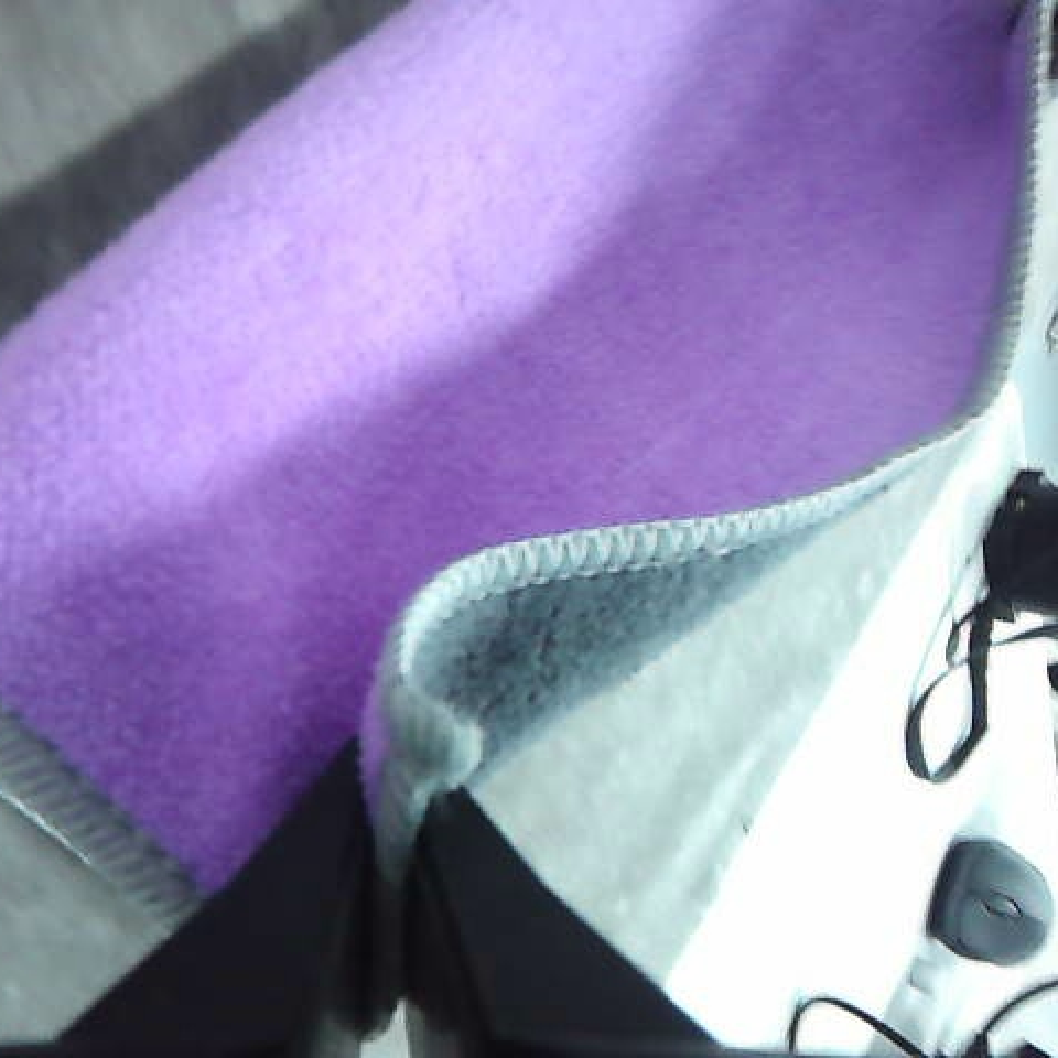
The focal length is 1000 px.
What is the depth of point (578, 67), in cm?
18.2
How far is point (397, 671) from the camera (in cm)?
9.7
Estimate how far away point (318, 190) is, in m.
0.152
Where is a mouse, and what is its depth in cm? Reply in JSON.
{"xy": [995, 909], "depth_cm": 48.4}
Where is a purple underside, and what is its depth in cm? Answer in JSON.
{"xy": [554, 265], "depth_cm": 18.2}
